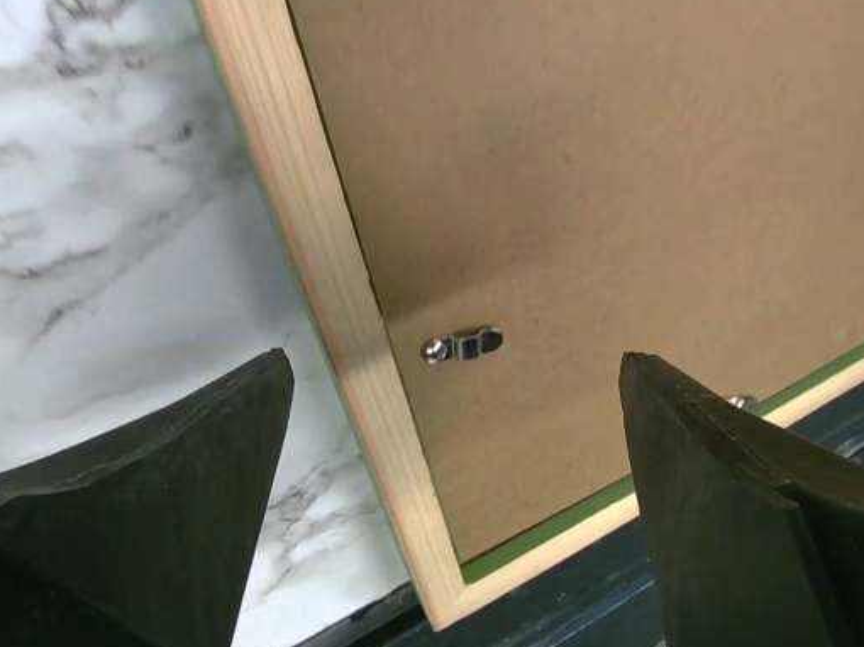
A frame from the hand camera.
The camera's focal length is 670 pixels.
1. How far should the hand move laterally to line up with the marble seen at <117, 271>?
3.0 inches to the left.
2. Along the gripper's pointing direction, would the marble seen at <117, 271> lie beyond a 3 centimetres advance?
No.
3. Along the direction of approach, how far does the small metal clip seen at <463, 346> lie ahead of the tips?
1.0 inches.
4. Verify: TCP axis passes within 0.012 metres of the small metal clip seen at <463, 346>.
No.
